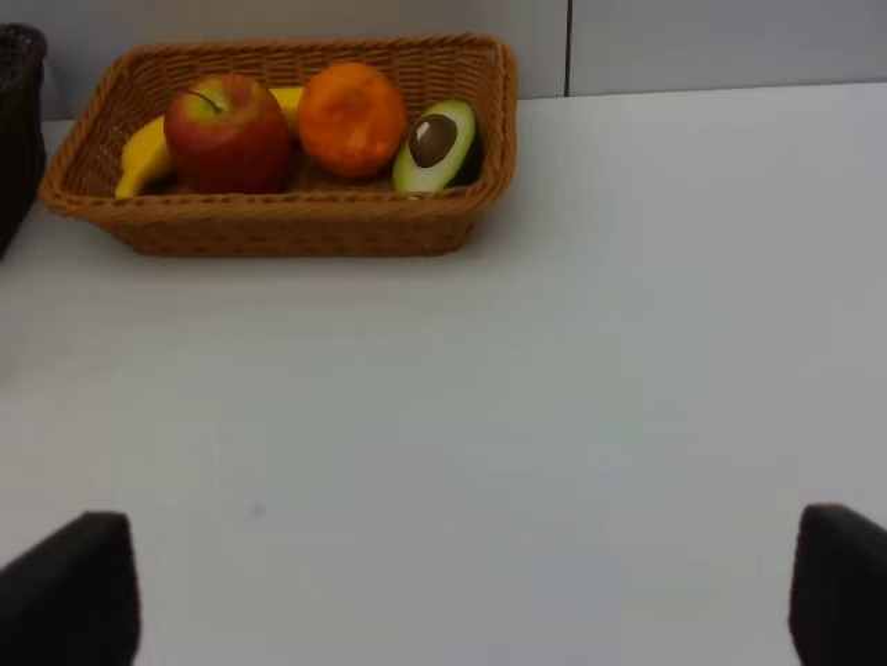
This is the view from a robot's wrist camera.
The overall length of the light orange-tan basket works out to 12 inches.
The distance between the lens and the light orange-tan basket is 20 inches.
